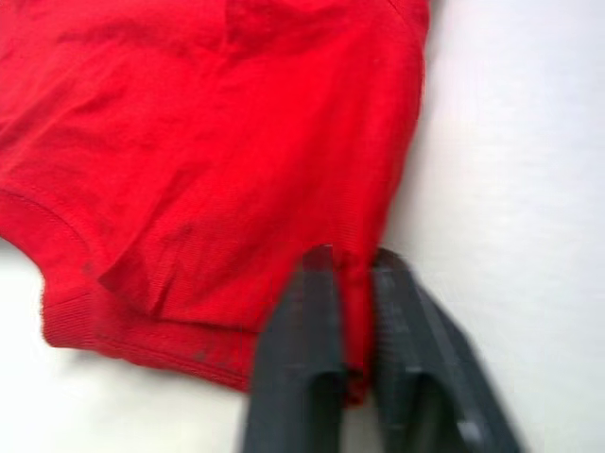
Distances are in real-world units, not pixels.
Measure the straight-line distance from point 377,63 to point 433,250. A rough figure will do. about 6 cm
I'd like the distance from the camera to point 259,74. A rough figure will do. about 14 cm
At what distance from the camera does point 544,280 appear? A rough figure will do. about 9 cm
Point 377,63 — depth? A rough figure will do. about 11 cm
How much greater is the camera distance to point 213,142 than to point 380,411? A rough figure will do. about 6 cm
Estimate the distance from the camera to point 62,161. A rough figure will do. about 15 cm
